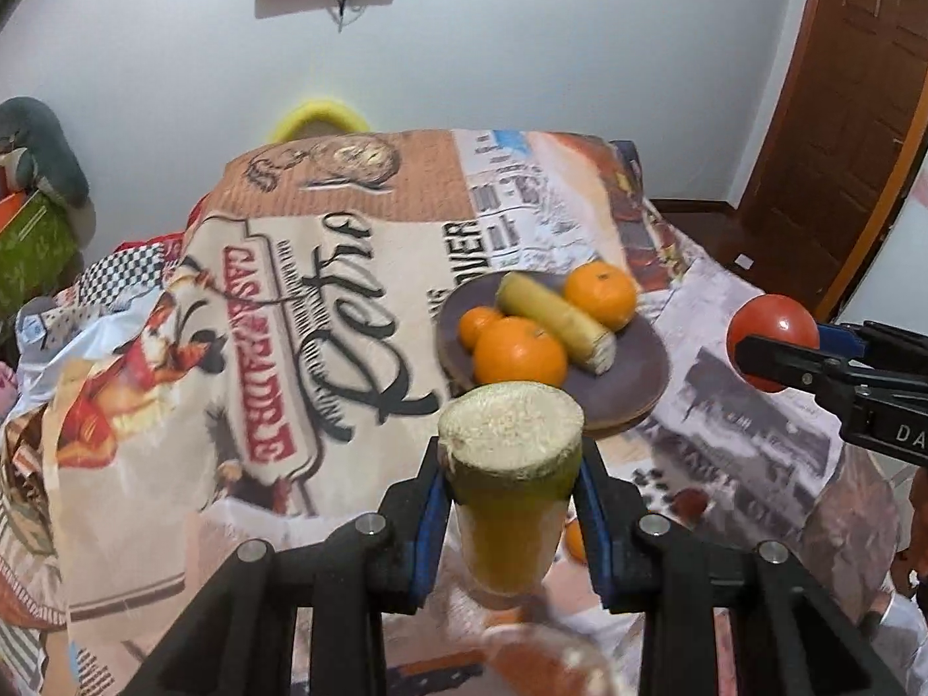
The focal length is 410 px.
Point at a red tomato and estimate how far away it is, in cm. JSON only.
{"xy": [775, 316], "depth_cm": 15.9}
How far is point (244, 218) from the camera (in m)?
0.37
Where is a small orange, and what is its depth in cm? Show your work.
Position in the image: (599, 289)
Opposite edges: (572, 271), (634, 312)
Span in pixels = √((634 - 572)² + (312 - 271)²) = 74 px
Actual span ≈ 6.4 cm
Depth = focal length · actual span / span in pixels = 410 · 6.4 / 74 = 35.5 cm
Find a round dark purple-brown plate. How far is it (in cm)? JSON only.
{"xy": [625, 393], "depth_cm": 30.2}
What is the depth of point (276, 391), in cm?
26.5
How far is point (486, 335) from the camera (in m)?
0.26
